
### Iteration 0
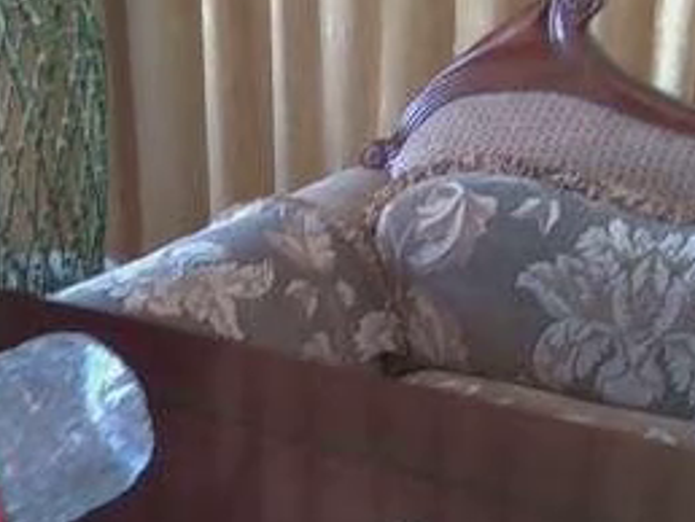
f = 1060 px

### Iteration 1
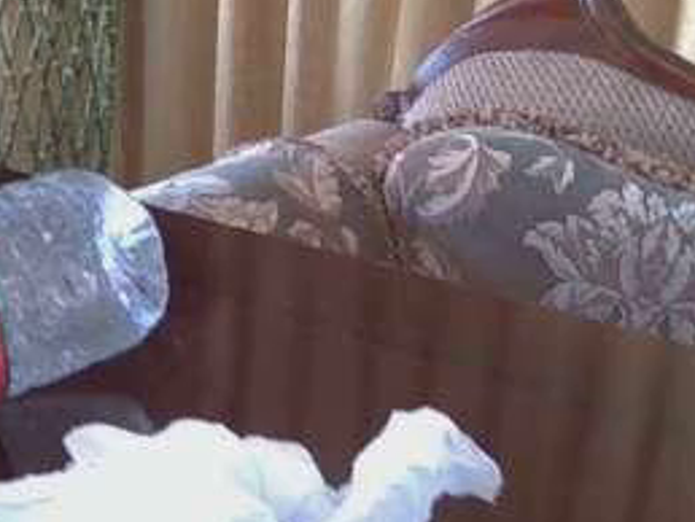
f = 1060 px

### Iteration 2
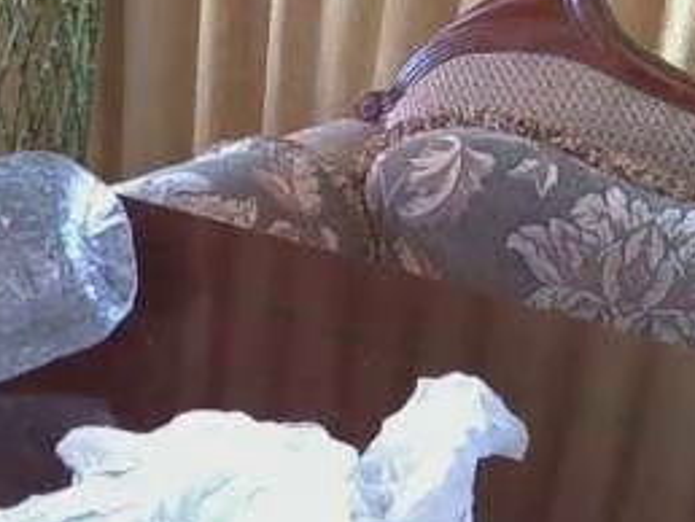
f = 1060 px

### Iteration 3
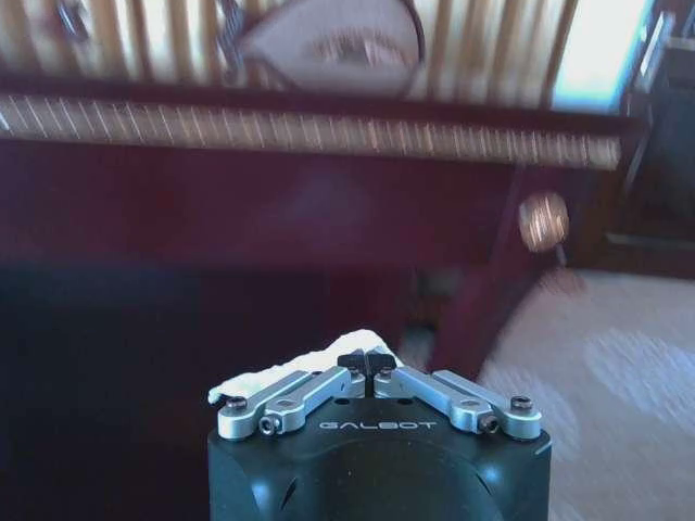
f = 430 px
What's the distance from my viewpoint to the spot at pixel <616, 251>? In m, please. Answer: 1.84
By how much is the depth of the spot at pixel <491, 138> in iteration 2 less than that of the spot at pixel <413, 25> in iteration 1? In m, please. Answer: 0.95
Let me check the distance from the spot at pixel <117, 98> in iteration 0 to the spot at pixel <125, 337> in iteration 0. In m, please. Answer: 2.29
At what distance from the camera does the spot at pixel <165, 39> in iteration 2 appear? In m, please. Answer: 2.59
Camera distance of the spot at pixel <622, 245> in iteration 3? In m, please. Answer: 1.82
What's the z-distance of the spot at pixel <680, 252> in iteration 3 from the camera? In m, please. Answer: 1.82
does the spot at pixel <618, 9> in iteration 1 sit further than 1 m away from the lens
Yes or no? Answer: Yes.
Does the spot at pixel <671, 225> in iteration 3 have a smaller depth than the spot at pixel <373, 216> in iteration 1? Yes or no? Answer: No.
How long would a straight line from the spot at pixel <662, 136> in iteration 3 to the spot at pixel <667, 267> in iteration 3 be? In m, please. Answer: 0.60
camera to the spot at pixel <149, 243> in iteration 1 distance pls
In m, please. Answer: 0.34
